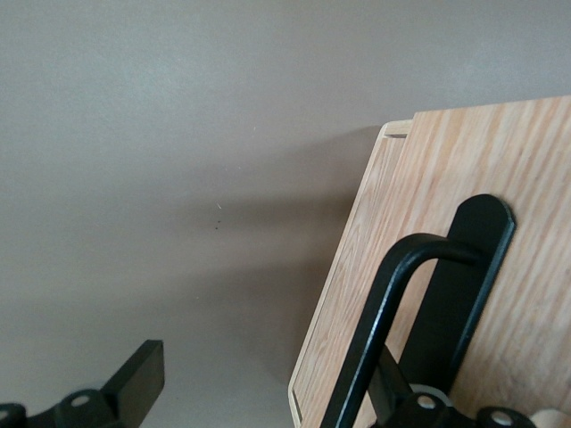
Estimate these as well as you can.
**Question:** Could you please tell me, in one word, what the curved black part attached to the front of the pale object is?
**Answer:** Handle

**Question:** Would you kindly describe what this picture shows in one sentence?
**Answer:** A light wooden box-like object with a black handle stands on the right against a plain grey surface, with black gripper parts visible along the bottom edge.

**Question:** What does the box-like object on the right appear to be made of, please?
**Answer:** It appears to be made of light-coloured wood with a visible striped grain.

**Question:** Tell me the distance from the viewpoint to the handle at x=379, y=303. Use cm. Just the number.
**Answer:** 13

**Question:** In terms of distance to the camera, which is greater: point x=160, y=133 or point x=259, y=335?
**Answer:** point x=259, y=335

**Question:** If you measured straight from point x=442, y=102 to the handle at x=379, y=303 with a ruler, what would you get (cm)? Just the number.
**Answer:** 33

